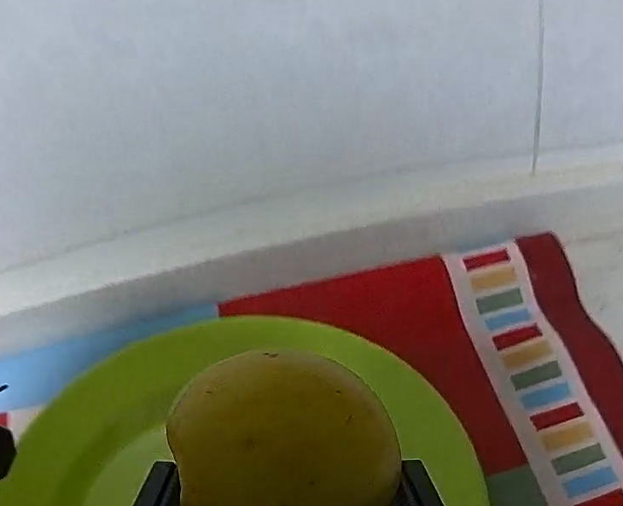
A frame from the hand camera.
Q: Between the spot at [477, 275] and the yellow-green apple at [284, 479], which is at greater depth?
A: spot at [477, 275]
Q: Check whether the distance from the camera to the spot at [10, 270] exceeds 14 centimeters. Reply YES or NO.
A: YES
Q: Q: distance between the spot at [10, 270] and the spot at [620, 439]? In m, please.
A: 0.338
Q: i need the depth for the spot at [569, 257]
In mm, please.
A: 302
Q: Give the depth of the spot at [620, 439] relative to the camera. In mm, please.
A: 202
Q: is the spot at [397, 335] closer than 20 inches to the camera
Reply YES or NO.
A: YES
